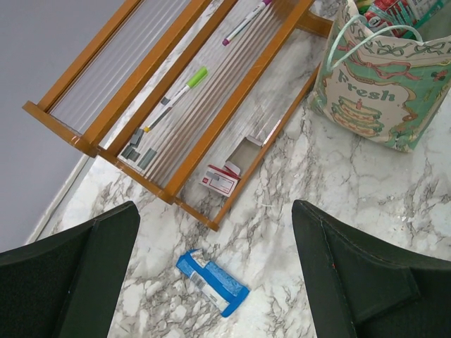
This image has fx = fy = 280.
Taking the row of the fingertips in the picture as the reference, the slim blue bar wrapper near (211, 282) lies below it.
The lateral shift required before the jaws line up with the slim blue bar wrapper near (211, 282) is 2.0 centimeters to the left.
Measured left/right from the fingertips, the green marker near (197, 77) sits 3.9 centimeters to the left.
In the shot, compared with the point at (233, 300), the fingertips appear higher.
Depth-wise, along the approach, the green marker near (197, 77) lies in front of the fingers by 31.9 centimeters.
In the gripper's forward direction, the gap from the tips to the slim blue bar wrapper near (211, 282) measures 7.8 centimeters.
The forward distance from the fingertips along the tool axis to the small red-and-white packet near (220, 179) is 24.6 centimeters.
